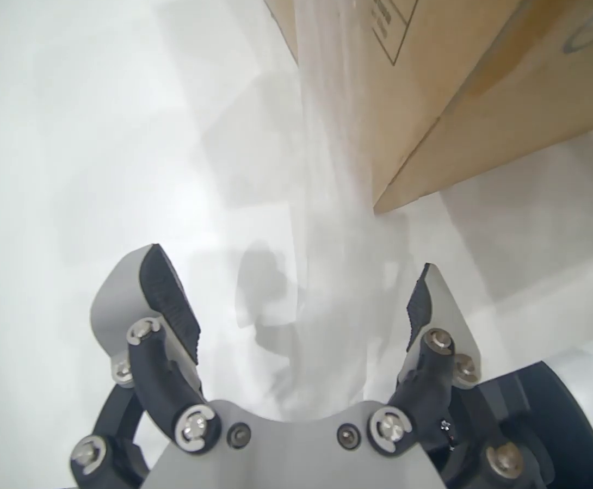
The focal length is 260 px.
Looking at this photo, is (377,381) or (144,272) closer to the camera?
(144,272)

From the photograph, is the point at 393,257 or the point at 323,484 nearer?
the point at 323,484

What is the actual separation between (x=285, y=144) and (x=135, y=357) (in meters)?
0.18

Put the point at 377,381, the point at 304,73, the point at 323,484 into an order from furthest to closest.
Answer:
the point at 304,73, the point at 377,381, the point at 323,484

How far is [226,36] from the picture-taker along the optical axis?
0.761 feet

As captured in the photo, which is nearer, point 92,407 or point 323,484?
point 323,484

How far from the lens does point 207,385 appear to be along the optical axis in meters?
0.17

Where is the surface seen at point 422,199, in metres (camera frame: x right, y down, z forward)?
(0.094, -0.033, 0.196)

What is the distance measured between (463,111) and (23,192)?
1.042 ft

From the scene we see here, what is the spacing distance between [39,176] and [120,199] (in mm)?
84

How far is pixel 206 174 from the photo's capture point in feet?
0.68

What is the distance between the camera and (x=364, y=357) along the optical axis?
0.573ft

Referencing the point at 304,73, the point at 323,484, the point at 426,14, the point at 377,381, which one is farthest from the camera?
the point at 304,73

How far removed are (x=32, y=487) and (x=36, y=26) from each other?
0.43 metres

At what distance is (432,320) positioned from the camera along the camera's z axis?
88mm

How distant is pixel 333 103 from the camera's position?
0.20 metres

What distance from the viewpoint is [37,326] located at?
0.611 ft

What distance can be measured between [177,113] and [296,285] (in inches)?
6.93

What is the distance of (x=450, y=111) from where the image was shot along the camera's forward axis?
8.7 centimetres

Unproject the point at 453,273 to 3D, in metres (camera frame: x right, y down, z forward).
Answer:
(0.112, 0.021, 0.185)

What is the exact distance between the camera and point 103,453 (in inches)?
2.45

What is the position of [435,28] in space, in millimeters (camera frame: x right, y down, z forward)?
(41, -64, 74)

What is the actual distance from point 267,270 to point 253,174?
7.6cm
